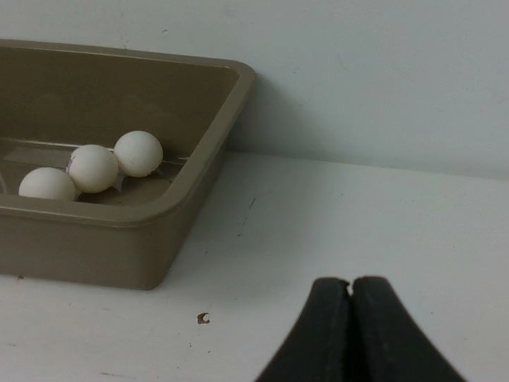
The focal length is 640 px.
7.9 cm of clearance, enough for the white table tennis ball at pixel <138, 148>? Yes or no?
Answer: Yes.
How far is the white table tennis ball at pixel <138, 148> from where the picture was taken?
Answer: The white table tennis ball at pixel <138, 148> is at a depth of 54 cm.
